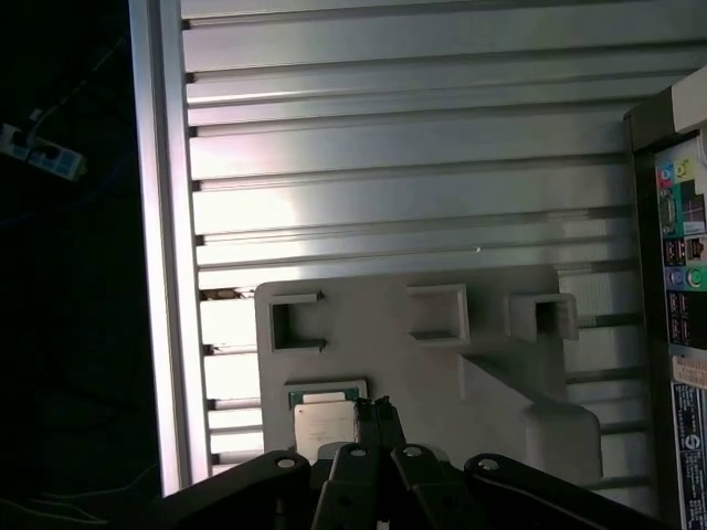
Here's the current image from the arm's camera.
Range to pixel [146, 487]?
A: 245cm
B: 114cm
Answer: B
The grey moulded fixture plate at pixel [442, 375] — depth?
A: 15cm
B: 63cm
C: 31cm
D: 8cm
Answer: C
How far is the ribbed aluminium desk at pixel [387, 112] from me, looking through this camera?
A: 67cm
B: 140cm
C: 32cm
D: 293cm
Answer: C
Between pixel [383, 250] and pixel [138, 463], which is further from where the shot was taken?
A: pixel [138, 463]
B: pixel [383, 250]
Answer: A
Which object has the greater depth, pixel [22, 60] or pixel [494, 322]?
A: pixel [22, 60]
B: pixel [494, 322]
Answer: A
